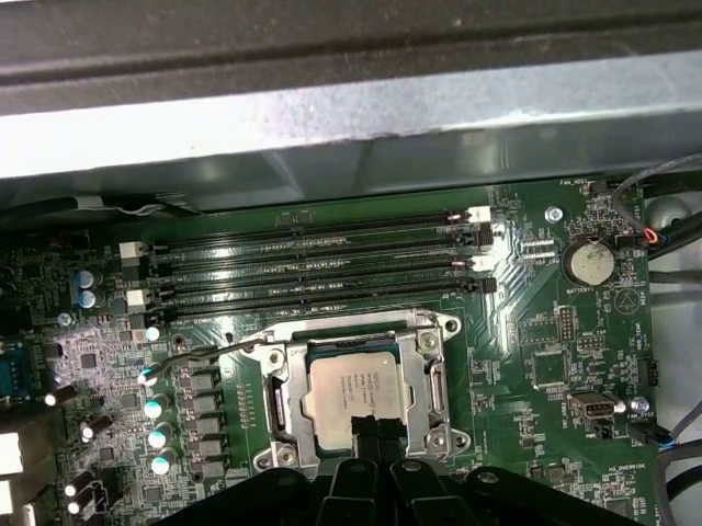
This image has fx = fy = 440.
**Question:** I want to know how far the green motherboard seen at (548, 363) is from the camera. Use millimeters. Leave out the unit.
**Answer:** 204

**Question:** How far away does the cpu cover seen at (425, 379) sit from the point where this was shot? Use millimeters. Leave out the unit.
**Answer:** 196

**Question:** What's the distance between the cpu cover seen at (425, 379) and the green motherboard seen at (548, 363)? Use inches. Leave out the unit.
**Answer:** 2.4

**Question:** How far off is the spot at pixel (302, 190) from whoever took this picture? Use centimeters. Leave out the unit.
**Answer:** 17.0

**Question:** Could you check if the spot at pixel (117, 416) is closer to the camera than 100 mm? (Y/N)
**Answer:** N.

